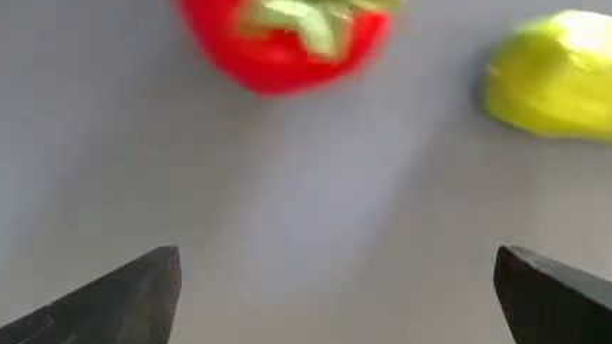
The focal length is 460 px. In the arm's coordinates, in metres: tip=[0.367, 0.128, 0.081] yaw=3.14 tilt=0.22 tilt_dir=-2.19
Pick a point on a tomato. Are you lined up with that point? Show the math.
Tomato: pixel (286, 3)
Where the gripper would land: (306, 203)
Error right in the image: about -0.013 m
Error up in the image: about 0.065 m
Image right, in the arm's axes = (cos(yaw), sin(yaw)) = (cos(3.14), sin(3.14)) = (-1.000, 0.002)
Image up, in the arm's axes = (-sin(yaw), cos(yaw)) = (-0.002, -1.000)
Move = error right * image right + error up * image up = -0.013 * (-1.000, 0.002) + 0.065 * (-0.002, -1.000) = (0.013, -0.065) m
New position = tip + move = (0.367, 0.128) + (0.013, -0.065) = (0.380, 0.063) m
Distance to move = sqrt(0.013^2 + (-0.065)^2) = 0.066 m
Lined up (within 0.02 m)? 0.066 >= 0.02, so no
